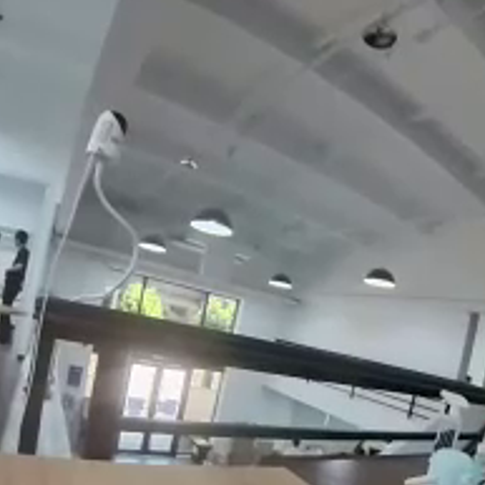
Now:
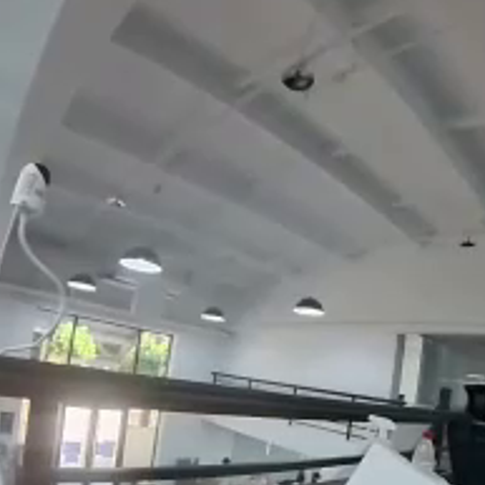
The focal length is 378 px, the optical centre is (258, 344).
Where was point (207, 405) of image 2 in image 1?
[273, 365]
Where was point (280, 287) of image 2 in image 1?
[351, 257]
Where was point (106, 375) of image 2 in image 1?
[175, 329]
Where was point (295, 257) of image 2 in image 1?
[368, 226]
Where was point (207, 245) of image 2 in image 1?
[278, 209]
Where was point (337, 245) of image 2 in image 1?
[413, 215]
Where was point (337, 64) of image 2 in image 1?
[421, 22]
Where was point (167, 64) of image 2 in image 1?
[241, 23]
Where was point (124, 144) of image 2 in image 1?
[197, 105]
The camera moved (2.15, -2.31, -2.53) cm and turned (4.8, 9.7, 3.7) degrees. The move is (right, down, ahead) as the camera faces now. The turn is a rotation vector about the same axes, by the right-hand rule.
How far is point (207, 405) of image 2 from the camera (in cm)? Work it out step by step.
Same point in image 1: (273, 365)
Lens distortion: small
Corrected for the turn = (273, 365) rotated by (-4.8, -9.7, -3.7) degrees = (211, 398)
Parallax in y = 398 - 405 = -7 px, too small to triangulate
Depth: about 97.7 cm
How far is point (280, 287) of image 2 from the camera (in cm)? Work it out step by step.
Same point in image 1: (351, 257)
Lens distortion: small
Corrected for the turn = (351, 257) rotated by (-4.8, -9.7, -3.7) degrees = (280, 288)
Parallax in y = 288 - 287 = 1 px, too small to triangulate
Depth: about 654.7 cm
